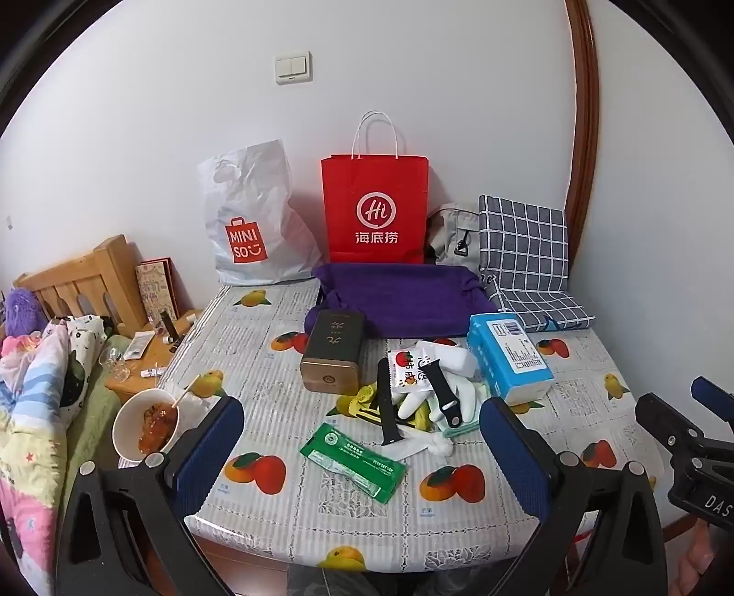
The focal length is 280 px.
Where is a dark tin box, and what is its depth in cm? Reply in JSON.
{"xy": [333, 352], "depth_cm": 38.2}
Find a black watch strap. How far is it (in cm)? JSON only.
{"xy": [442, 389], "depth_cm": 33.7}
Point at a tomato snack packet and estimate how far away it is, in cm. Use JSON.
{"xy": [405, 368], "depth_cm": 36.0}
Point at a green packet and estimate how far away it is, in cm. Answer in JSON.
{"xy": [353, 460], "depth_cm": 31.5}
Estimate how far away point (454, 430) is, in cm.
32.0
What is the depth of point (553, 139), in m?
0.538
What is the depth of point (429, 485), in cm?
28.8
